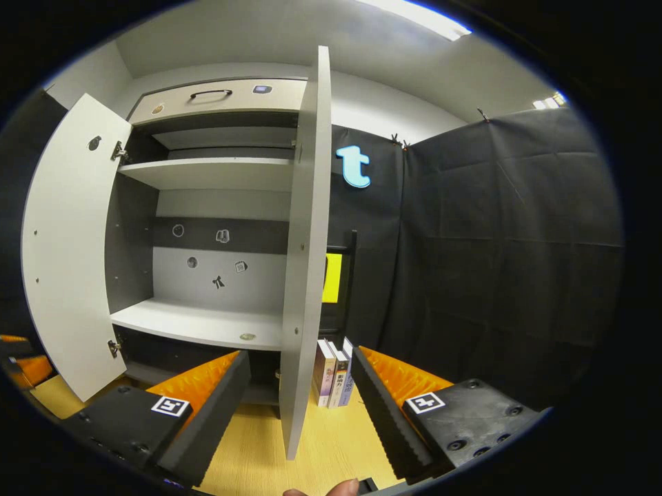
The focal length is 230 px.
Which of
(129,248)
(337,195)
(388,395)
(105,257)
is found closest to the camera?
(388,395)

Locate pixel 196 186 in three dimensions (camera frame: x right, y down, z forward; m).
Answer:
(-0.424, -0.233, 0.593)

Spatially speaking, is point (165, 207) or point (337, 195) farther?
point (337, 195)

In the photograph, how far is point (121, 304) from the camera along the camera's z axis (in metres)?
0.39

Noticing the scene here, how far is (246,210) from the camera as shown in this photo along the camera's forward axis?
0.69m

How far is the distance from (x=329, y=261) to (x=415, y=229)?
0.51 metres

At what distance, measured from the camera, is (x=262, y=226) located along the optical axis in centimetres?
70.4

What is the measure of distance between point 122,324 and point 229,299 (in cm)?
38.5

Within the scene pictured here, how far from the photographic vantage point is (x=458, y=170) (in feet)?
2.96

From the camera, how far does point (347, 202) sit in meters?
1.13

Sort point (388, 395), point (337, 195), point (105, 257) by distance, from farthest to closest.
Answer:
point (337, 195), point (105, 257), point (388, 395)

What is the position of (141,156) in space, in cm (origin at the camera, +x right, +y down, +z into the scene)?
(-54.3, -32.2, 42.0)

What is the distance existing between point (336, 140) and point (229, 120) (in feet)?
2.60

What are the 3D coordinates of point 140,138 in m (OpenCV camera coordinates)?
(-0.529, -0.378, 0.381)

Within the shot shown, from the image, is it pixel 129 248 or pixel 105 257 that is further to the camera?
pixel 129 248

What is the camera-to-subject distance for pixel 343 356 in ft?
1.89

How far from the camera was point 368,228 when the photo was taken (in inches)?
46.17

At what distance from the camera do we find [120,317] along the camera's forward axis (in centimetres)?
35.0

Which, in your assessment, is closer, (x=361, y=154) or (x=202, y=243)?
(x=202, y=243)

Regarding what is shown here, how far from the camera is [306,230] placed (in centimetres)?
20.2

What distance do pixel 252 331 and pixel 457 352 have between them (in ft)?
2.84

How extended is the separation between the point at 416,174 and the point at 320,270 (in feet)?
4.03

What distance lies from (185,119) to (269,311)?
72.3 centimetres
